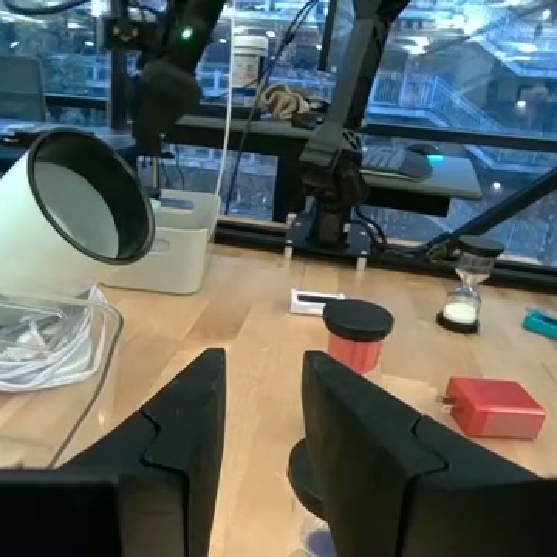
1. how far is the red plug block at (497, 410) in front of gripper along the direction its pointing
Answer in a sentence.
The fingertips would draw even with the red plug block at (497, 410) after a forward move of 8.7 in.
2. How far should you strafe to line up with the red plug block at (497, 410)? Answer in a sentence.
Relative to the jaws, the side-to-side position of the red plug block at (497, 410) is 7.9 in to the right.
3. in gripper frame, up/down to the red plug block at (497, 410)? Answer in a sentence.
In the gripper's own frame, the red plug block at (497, 410)'s up/down displacement from the approach line is 6.3 in down.
